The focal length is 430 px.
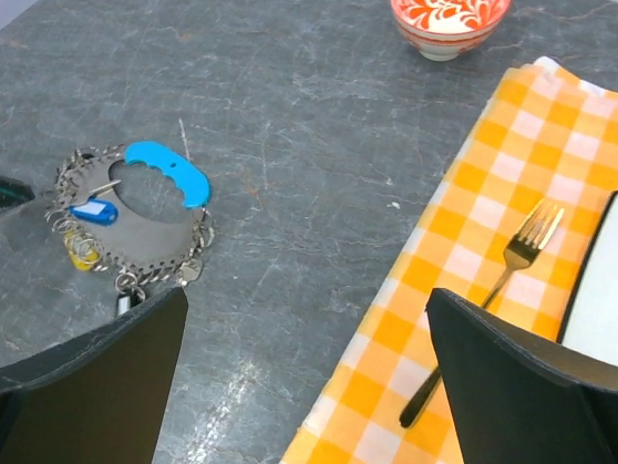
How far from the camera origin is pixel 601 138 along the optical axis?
1.268 ft

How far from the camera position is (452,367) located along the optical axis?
0.411 feet

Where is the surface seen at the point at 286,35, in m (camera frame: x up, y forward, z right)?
(0.231, 0.511, -0.027)

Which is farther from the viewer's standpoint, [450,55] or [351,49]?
[351,49]

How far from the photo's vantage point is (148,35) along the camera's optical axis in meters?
0.545

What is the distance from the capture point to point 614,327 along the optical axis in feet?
0.986

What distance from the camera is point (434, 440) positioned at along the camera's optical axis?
0.958ft

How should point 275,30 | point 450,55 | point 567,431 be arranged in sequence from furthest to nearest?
point 275,30
point 450,55
point 567,431

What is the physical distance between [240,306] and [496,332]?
0.283 meters

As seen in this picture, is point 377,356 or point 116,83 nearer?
point 377,356

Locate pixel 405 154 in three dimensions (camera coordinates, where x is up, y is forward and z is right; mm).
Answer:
(74, 412, 92)

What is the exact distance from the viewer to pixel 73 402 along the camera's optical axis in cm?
8.0

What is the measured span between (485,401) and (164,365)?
0.292 feet

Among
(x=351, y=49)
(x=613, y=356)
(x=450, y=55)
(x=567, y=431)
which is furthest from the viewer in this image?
(x=351, y=49)

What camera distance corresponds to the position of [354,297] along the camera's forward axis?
0.352 metres

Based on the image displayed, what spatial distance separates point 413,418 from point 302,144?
10.49 inches

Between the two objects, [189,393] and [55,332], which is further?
[55,332]

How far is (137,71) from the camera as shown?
0.516 meters

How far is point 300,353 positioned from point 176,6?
484 millimetres

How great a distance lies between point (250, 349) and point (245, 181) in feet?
0.535

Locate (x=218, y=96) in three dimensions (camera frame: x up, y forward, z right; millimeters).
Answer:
(149, 479, -99)

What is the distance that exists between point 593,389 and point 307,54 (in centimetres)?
48.6

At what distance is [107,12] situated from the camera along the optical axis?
581 mm
